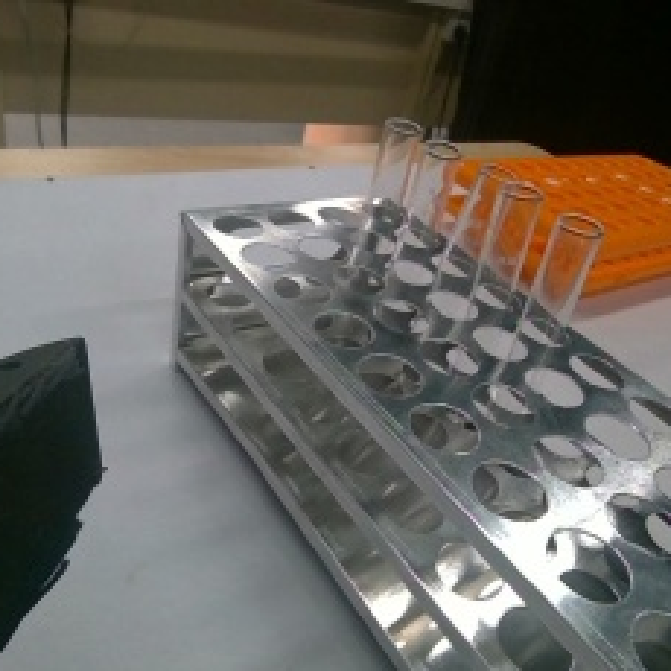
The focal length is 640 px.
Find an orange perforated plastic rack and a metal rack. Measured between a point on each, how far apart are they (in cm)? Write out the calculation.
Orange perforated plastic rack: at (669, 217), depth: about 44.4 cm
Metal rack: at (552, 567), depth: about 13.3 cm
Gap across the image: about 23.3 cm
Depth gap = 44.4 - 13.3 = 31.1 cm
Total distance = sqrt(gap across the image^2 + depth gap^2) = sqrt(23.3^2 + 31.1^2) = 38.9 cm
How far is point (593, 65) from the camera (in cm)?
135.5
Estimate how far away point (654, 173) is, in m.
0.535
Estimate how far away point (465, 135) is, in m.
1.622
